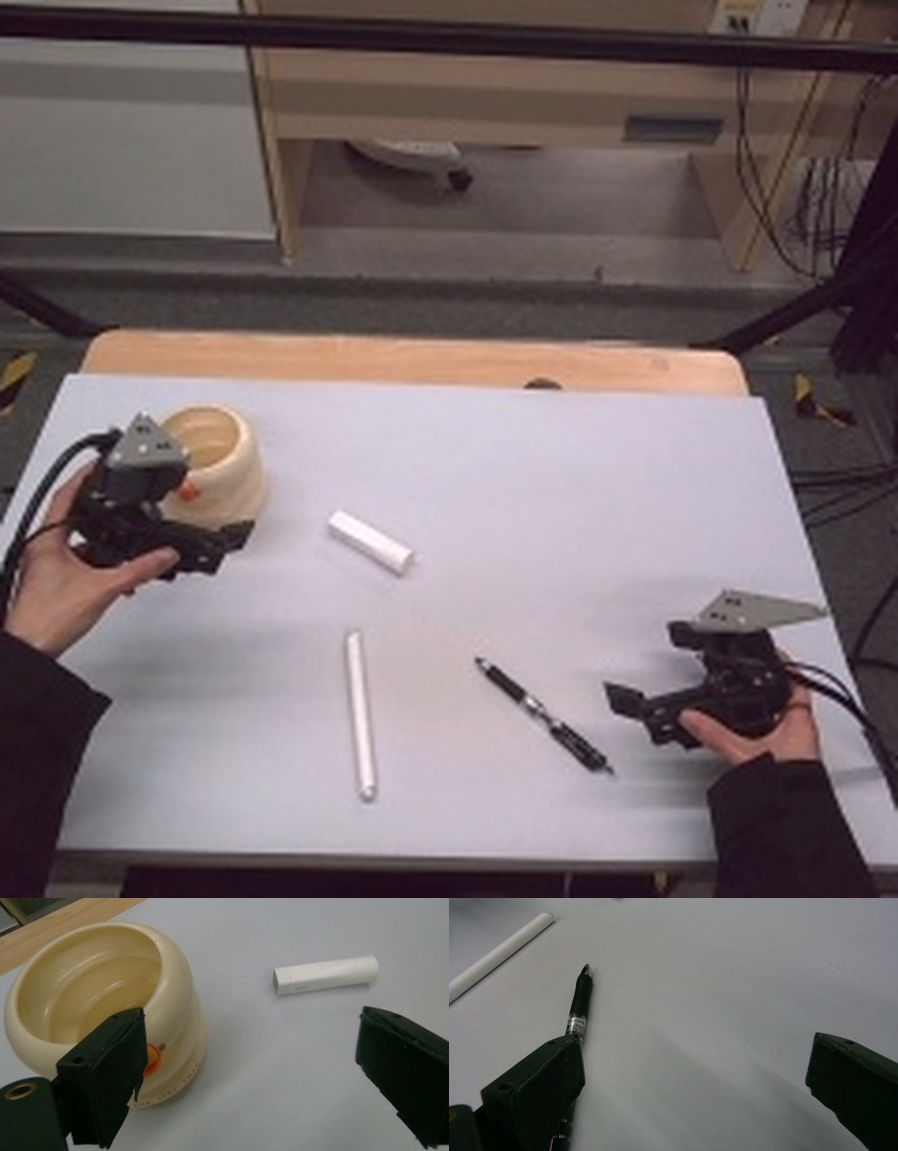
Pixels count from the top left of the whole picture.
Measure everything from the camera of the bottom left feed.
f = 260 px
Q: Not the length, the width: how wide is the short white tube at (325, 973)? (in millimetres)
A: Roughly 24mm
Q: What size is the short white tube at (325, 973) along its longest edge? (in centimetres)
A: Roughly 9.2cm
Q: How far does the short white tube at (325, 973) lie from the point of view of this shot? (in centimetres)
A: Roughly 23.0cm
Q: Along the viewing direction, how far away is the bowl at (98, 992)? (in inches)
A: Roughly 7.5in
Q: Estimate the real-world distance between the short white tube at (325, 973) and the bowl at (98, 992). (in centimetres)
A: Roughly 18.5cm
